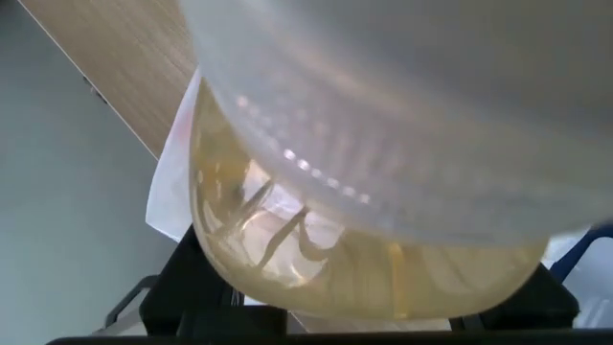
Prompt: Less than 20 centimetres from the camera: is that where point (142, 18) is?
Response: no

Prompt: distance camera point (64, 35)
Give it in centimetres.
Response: 33.1

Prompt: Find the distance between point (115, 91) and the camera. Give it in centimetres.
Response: 30.8

